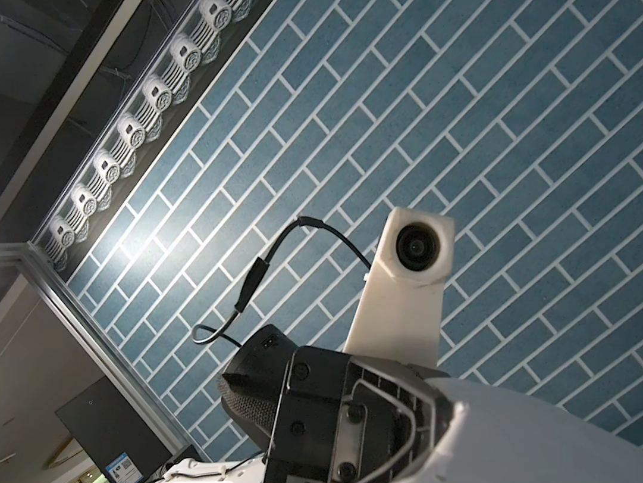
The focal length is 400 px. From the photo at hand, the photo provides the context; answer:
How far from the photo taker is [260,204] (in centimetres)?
69.3

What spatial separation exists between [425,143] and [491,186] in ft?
0.38

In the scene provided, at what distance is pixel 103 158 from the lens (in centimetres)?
76.3

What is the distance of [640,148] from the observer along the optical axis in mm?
563

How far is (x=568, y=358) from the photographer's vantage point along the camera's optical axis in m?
0.58

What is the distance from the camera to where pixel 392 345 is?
196mm

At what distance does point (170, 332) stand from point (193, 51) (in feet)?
1.48

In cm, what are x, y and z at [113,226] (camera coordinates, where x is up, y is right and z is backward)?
(2.0, -38.1, -76.4)

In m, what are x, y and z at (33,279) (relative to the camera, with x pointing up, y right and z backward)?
(-0.072, -0.549, -0.783)

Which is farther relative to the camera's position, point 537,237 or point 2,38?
point 2,38

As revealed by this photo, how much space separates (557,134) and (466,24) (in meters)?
0.20

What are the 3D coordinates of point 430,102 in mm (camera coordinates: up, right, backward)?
(189, 166, -627)

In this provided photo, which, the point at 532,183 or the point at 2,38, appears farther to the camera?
the point at 2,38

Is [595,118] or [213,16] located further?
[213,16]

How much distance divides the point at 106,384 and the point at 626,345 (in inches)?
36.97

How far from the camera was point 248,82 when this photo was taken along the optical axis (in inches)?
27.30

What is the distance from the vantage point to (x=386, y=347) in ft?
0.64

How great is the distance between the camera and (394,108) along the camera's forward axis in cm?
64.0

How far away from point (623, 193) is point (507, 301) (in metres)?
0.21

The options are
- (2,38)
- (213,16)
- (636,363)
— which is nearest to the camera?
(636,363)

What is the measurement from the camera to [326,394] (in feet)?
0.59

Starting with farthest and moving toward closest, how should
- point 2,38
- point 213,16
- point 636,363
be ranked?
point 2,38
point 213,16
point 636,363

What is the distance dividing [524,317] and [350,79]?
0.43 metres
